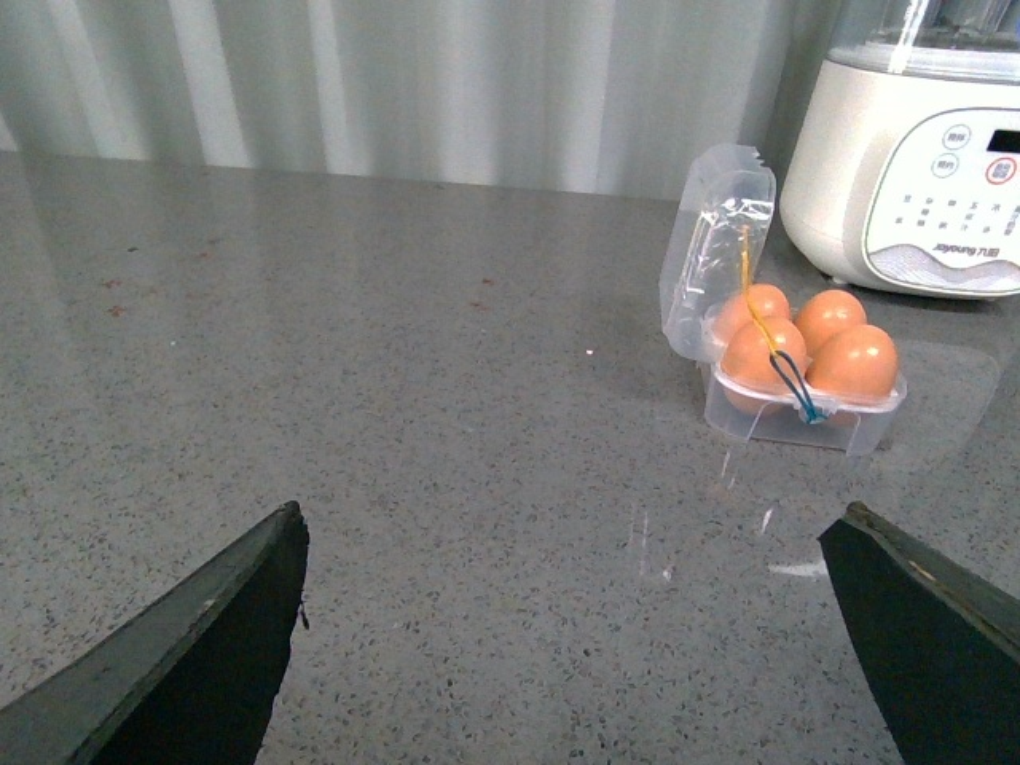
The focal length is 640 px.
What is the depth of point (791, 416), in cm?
33.0
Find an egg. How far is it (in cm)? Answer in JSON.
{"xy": [855, 367], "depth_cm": 31.7}
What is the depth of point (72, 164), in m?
0.75
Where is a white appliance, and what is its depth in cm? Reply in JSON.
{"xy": [901, 190], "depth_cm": 45.7}
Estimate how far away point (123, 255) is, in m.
0.52
